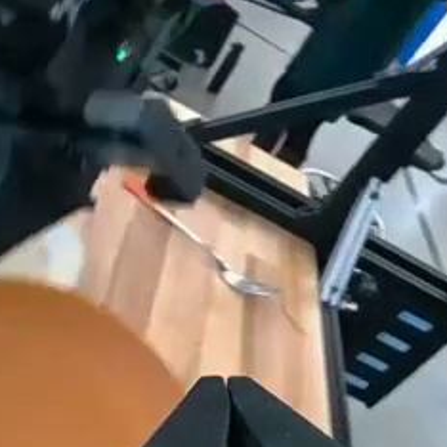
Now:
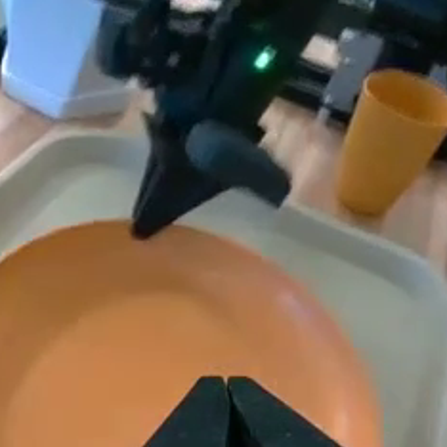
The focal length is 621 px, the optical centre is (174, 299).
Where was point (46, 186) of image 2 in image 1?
out of view
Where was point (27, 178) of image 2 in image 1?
out of view
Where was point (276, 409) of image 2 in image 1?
on the gripper
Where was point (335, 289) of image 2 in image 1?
out of view
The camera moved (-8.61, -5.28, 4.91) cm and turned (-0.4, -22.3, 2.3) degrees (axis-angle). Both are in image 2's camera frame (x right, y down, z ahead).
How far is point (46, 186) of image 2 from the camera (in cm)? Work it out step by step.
Match in image 1: out of view, so can't triangulate
Depth ≈ 49.5 cm
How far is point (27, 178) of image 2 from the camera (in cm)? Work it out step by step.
Match in image 1: out of view, so can't triangulate
Depth ≈ 48.1 cm
